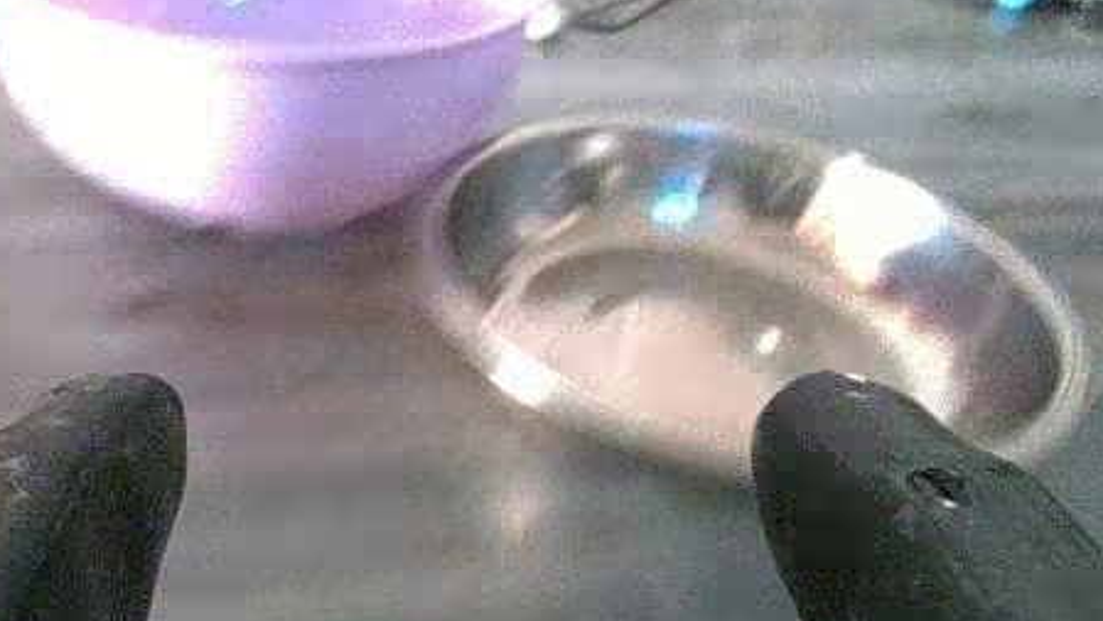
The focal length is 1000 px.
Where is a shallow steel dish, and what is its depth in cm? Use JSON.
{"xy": [639, 276], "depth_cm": 25.3}
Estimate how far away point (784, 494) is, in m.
0.095
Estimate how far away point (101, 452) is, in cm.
7.9
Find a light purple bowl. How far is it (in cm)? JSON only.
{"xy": [264, 60], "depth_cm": 19.5}
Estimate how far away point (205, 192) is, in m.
0.228
